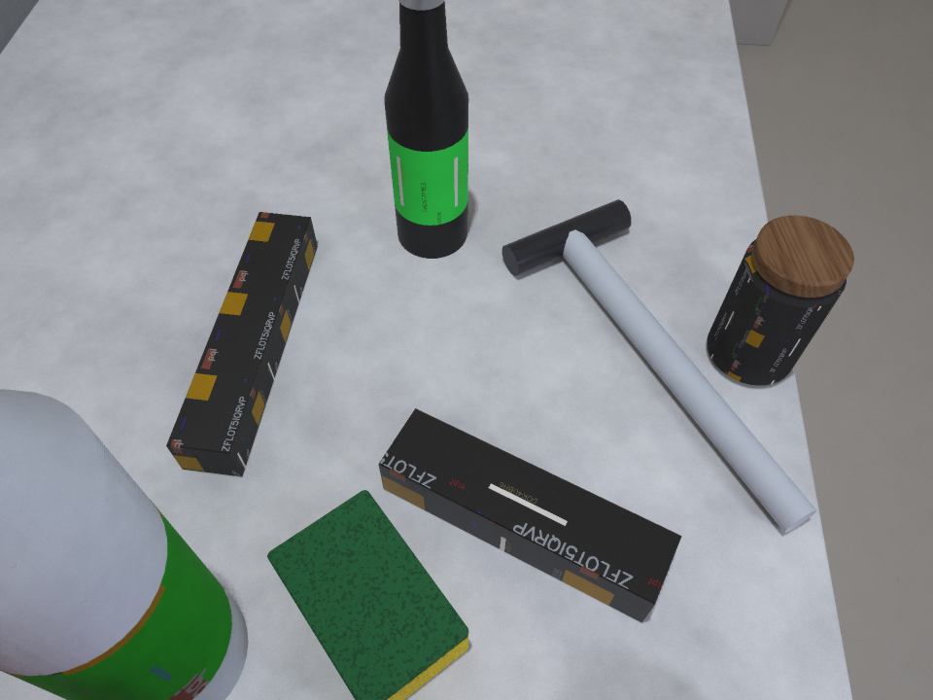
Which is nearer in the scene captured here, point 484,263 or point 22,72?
point 484,263

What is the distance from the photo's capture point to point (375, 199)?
2.227ft

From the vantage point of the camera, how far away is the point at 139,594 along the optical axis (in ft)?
1.033

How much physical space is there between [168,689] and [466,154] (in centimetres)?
40.0

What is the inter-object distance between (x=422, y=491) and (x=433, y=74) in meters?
0.273

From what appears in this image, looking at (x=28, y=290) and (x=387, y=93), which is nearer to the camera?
(x=387, y=93)

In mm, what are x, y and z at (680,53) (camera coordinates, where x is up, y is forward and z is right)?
(310, 801, 224)

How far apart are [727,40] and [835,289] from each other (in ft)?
1.458

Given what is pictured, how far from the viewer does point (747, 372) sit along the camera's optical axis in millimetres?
555

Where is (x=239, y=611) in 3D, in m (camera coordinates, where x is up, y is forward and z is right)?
(-0.159, 0.468, -0.139)

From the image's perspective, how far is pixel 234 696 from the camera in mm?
449

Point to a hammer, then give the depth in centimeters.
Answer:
[661,352], 56.0 centimeters

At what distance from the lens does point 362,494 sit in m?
0.480

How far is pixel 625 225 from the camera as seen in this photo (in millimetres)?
642

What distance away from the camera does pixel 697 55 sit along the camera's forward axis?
799mm

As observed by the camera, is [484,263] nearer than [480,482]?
No

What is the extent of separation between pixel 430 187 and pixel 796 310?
27.1cm

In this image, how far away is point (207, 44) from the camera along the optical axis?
2.647 ft
